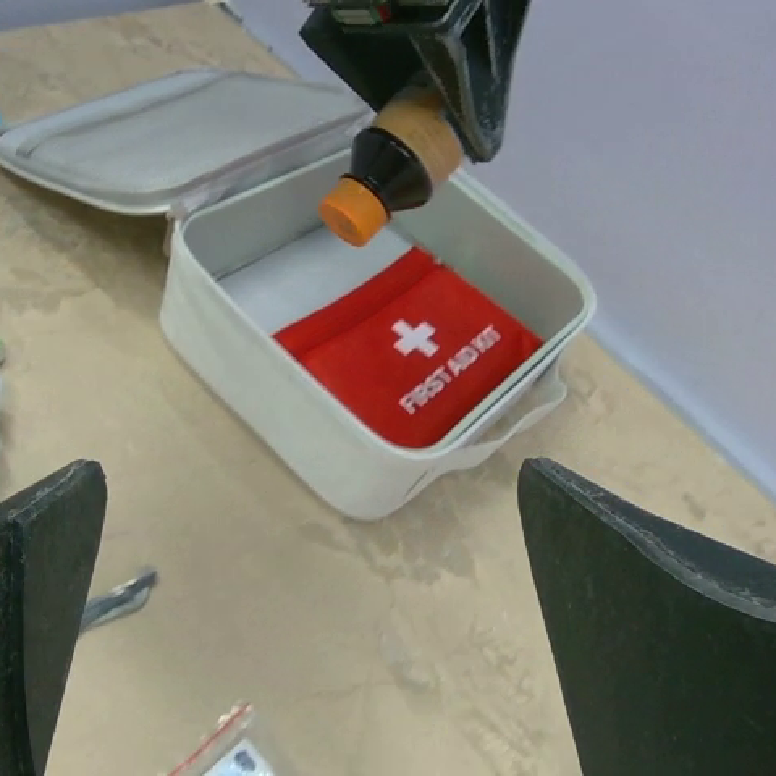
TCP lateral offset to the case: Left 70 millimeters
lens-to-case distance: 473 millimeters
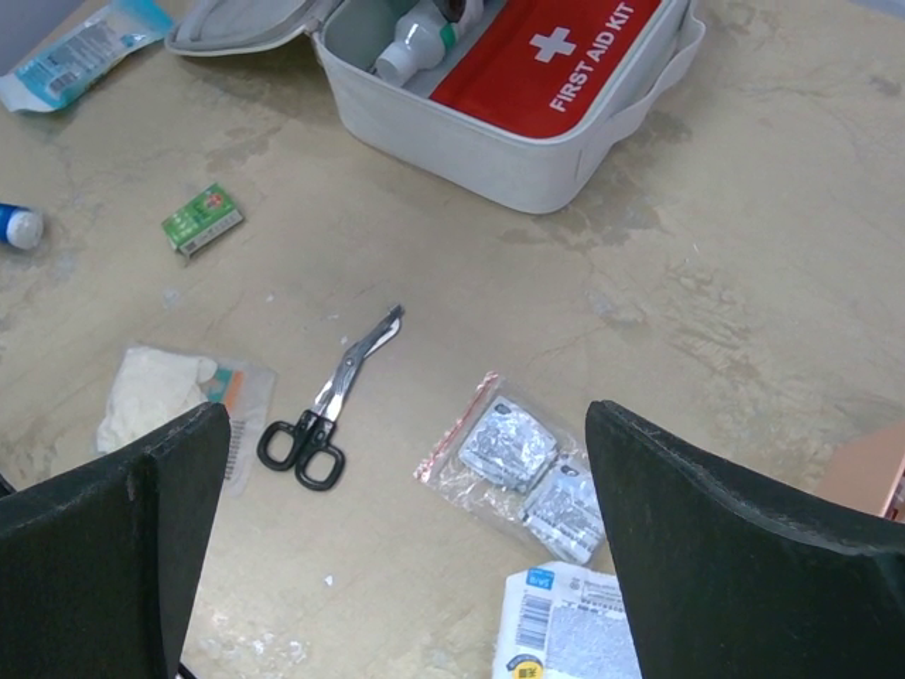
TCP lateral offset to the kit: Right 94 millimeters
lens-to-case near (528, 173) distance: 417 millimeters
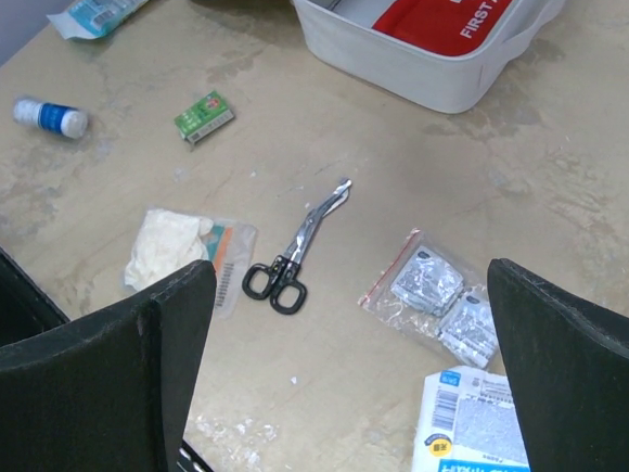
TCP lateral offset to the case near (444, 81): Right 83 millimeters
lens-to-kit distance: 492 millimeters
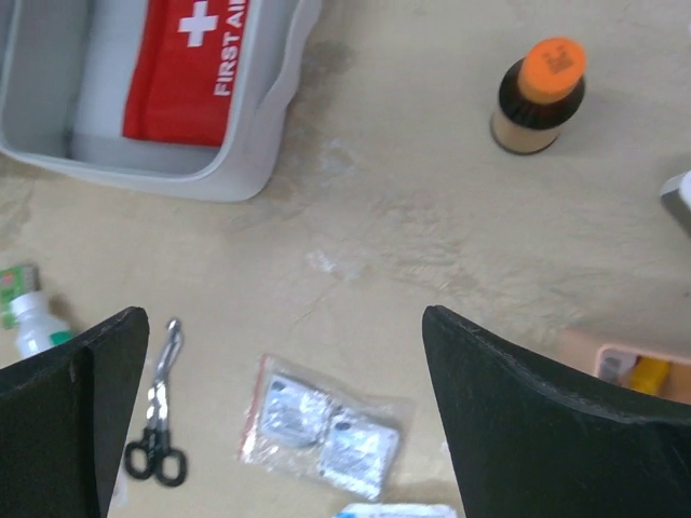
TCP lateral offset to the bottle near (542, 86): Right 130 millimeters
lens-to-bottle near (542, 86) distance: 235 millimeters
